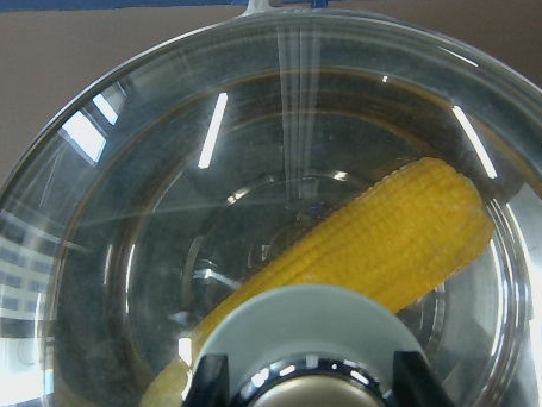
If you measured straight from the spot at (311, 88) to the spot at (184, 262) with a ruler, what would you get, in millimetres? 110
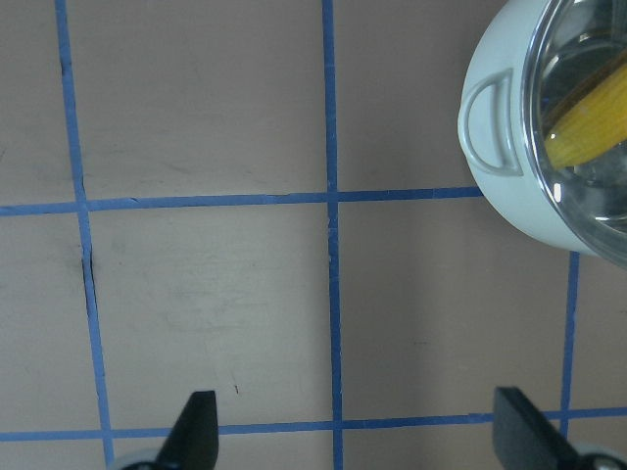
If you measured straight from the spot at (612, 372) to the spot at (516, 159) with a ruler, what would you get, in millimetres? 303
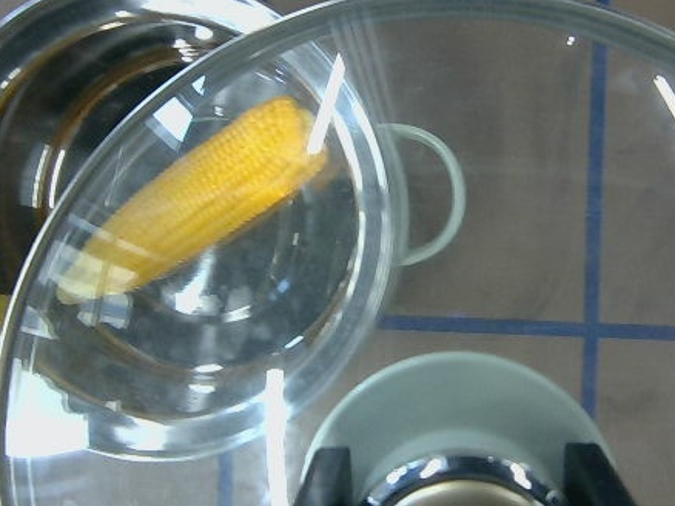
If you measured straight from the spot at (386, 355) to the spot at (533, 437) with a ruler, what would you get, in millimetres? 346
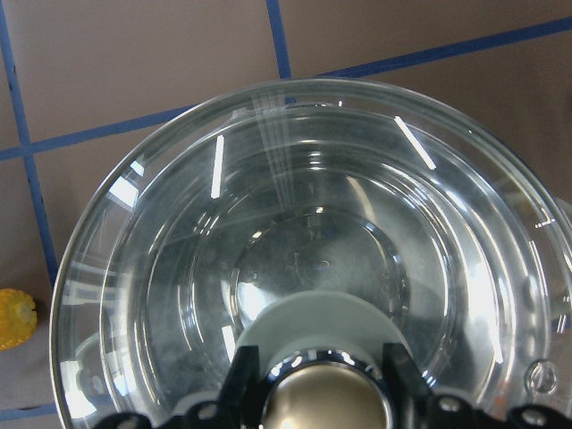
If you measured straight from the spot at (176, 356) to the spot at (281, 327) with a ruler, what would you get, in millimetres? 121
